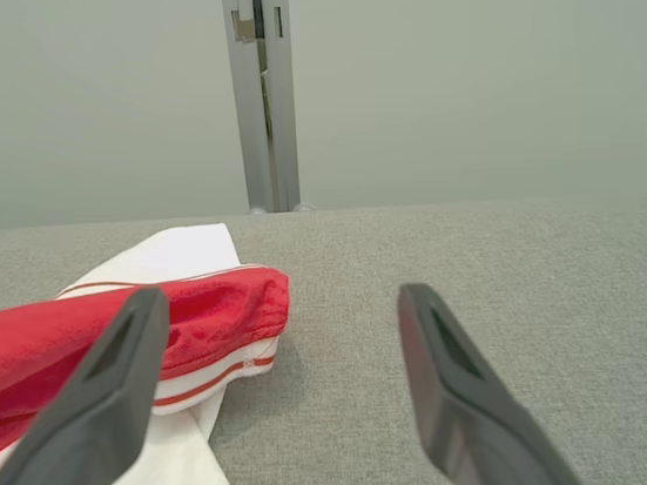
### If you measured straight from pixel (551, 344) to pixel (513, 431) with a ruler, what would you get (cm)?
27.6 cm

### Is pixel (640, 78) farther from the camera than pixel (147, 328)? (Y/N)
Y

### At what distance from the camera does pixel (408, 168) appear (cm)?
80.8 cm

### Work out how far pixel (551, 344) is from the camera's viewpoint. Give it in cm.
33.3 cm

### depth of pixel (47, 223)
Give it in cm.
82.3 cm

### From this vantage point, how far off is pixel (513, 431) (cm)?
7.9 cm

